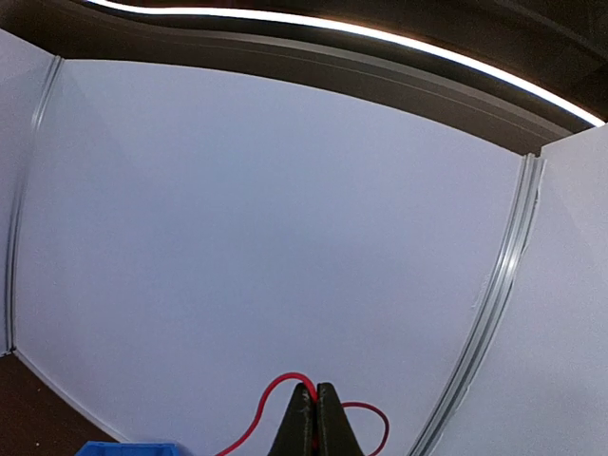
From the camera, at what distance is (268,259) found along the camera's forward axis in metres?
0.570

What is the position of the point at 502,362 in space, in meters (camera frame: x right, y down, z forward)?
(0.301, 0.212, 0.408)

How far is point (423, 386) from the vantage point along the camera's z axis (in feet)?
1.726

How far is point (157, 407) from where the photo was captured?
0.619 meters

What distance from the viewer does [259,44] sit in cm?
237.5

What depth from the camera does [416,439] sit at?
52.4 cm

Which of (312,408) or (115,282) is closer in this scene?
(312,408)

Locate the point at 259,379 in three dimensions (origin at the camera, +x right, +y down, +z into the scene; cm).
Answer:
(-9.5, 29.9, 57.7)

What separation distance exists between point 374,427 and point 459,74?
2.522 m

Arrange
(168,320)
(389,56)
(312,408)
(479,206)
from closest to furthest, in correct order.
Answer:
(312,408), (479,206), (168,320), (389,56)

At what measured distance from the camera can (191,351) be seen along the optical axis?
0.600 m

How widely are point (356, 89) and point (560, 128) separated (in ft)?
6.064

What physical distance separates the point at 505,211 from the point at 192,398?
732mm

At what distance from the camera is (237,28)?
2336mm

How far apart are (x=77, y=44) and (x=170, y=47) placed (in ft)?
4.517

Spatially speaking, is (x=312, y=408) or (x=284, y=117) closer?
(x=312, y=408)

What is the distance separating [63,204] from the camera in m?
0.658

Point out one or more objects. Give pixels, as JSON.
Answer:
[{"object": "red cable", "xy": [258, 413]}]
